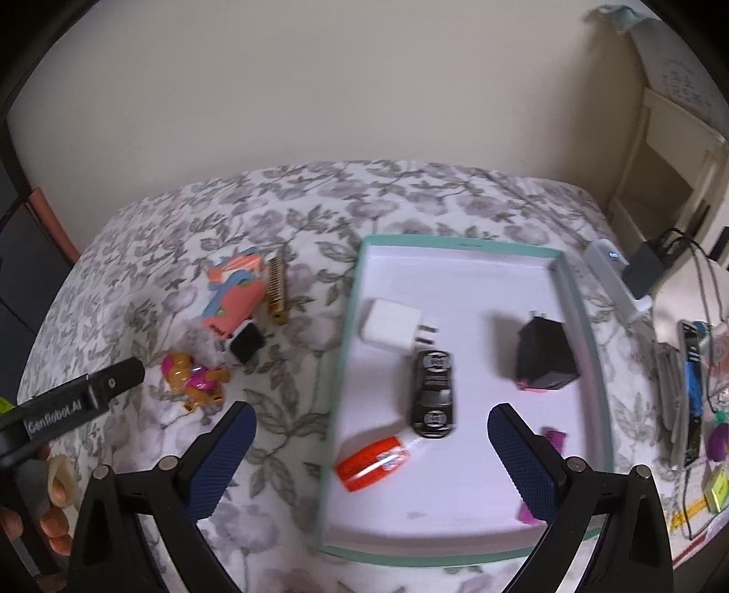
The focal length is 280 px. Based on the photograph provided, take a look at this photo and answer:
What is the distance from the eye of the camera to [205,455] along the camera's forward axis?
6.7cm

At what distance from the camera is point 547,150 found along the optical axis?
0.367 meters

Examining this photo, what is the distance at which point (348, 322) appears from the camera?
0.234 m

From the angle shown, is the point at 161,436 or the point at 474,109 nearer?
the point at 161,436

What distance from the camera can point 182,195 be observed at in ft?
1.640

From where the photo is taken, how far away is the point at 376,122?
39.7cm

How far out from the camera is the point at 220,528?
0.167m

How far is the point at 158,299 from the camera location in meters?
0.319

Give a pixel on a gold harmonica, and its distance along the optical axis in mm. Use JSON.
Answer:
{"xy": [276, 290], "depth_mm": 275}

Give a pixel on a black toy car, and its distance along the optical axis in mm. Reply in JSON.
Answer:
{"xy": [433, 395], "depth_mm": 187}

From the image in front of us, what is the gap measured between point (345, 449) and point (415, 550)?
0.100 meters

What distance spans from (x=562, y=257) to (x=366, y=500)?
0.313 meters

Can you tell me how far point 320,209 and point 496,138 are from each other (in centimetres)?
33.5

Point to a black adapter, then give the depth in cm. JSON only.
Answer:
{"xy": [545, 356], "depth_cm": 17.8}

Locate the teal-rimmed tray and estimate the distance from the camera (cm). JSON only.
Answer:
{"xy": [456, 240], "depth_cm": 28.0}

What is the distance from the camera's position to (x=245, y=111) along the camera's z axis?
0.393 metres

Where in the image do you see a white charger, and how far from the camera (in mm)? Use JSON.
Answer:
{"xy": [392, 326], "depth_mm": 229}

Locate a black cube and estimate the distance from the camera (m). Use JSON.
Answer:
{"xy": [246, 345], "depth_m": 0.247}

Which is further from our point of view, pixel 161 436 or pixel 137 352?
pixel 137 352

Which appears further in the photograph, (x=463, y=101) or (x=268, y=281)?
(x=463, y=101)

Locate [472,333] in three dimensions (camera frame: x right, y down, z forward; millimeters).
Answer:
(95, 11, 247)

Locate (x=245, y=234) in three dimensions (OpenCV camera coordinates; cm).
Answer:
(-17.9, -12.6, 36.5)

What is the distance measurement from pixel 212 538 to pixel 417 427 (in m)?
0.208
